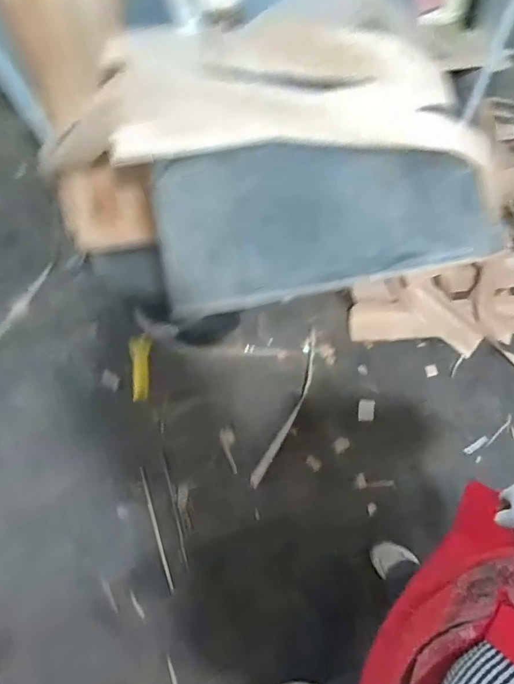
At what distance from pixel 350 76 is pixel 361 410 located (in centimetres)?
87.3

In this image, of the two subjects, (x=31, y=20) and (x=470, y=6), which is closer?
(x=31, y=20)

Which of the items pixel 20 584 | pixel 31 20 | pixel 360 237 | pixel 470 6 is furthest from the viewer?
pixel 20 584

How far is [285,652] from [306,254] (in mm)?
1099

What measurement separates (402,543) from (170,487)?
0.700 meters

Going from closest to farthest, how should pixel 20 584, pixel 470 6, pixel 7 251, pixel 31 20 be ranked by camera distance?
pixel 31 20 → pixel 470 6 → pixel 20 584 → pixel 7 251

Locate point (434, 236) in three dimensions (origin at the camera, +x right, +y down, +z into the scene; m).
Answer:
(0.284, -0.162, 0.718)

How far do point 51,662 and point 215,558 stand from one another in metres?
0.554

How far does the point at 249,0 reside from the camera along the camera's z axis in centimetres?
92.3

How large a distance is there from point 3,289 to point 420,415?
57.12 inches

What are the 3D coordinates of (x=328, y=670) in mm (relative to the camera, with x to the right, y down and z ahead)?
(198, 890, 1156)

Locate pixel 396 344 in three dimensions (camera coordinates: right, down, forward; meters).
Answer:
(0.468, 0.016, 1.474)

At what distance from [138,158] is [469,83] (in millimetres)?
1094

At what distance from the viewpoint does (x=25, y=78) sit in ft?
3.839

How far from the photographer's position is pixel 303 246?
728 mm

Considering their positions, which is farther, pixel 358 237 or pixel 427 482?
pixel 427 482

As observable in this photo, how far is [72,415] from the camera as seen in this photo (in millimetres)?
1554

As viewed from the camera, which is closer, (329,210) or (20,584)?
(329,210)

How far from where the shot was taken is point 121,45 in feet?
3.143

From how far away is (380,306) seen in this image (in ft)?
4.879

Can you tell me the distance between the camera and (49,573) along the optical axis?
4.632 ft

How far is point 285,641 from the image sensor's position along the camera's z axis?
121.2cm

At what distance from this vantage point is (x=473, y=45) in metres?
1.316
